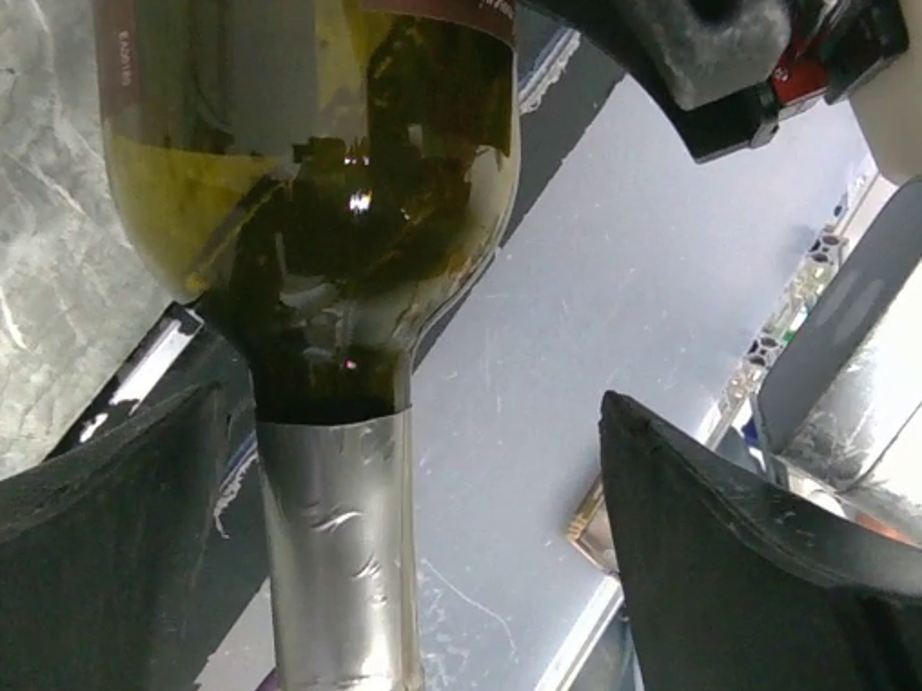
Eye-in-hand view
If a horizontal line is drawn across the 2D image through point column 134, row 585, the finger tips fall above it.
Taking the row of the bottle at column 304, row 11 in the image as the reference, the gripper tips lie below it.
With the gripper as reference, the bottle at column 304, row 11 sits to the left.
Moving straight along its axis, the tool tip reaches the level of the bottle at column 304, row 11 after 2 centimetres.
